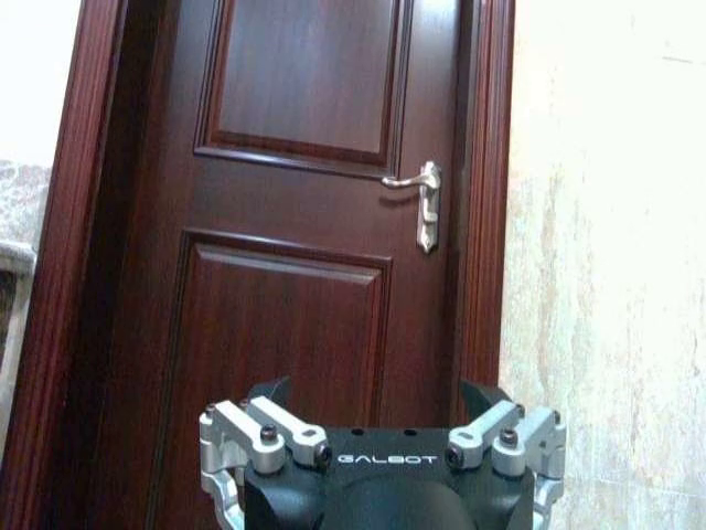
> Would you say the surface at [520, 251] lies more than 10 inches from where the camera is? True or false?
True
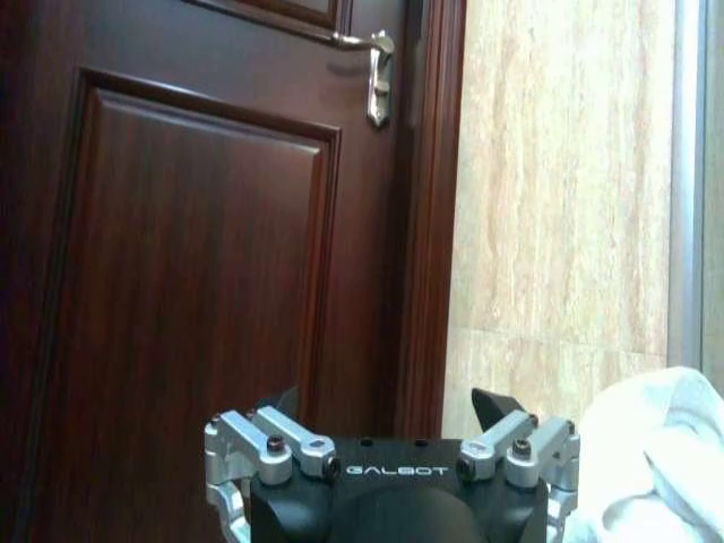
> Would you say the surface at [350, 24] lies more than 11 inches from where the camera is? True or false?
True
